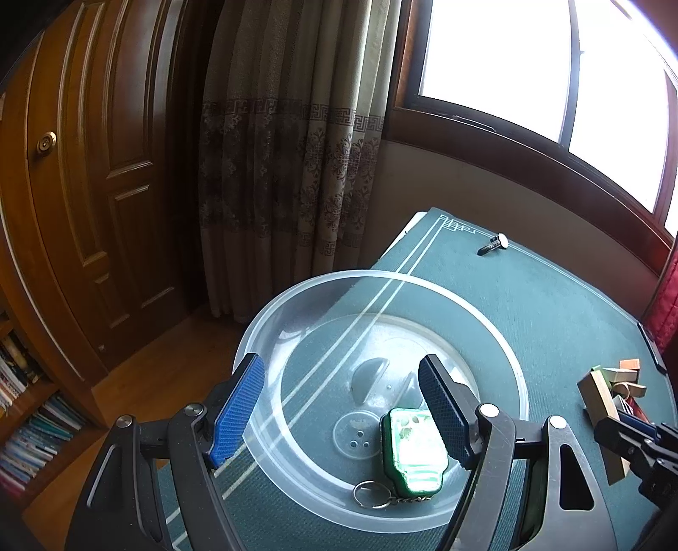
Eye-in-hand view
Question: Check if the surface at 276,482 is closer to camera than the green keychain tag at 415,454.
A) Yes B) No
Answer: A

Question: Check if the surface at 473,234 is closer to camera than the surface at 318,259.
A) Yes B) No
Answer: A

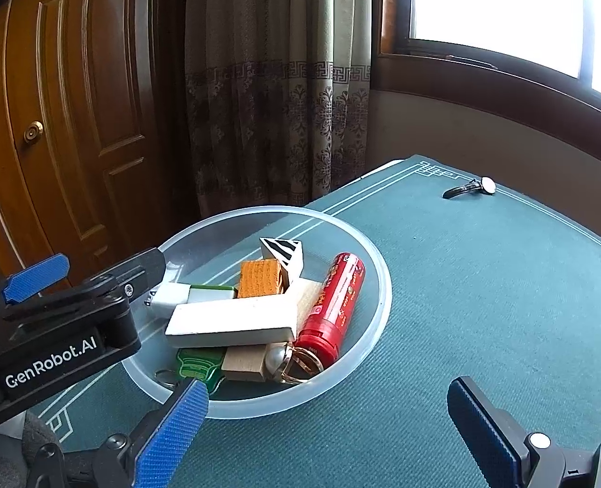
Question: Check if the surface at 285,342 is closer to camera than the bench at 518,315.
A) No B) Yes
Answer: B

Question: Check if the surface at 255,384 is closer to camera than the surface at 482,157.
A) No B) Yes
Answer: B

